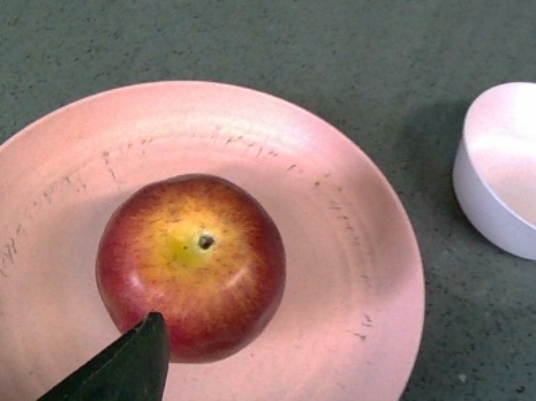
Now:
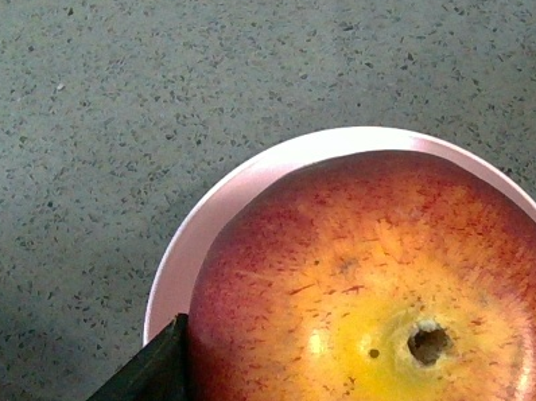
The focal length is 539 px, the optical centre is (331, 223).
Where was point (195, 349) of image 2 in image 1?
on the gripper
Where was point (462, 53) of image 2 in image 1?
out of view
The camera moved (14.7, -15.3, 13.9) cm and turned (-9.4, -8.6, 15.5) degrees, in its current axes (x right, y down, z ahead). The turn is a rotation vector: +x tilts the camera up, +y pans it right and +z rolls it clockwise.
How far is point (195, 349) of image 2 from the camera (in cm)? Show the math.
Match in image 1: it moves with the camera, so can't triangulate
Depth ~ 8.8 cm
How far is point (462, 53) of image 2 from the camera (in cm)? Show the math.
Match in image 1: out of view, so can't triangulate
Depth ~ 22.9 cm
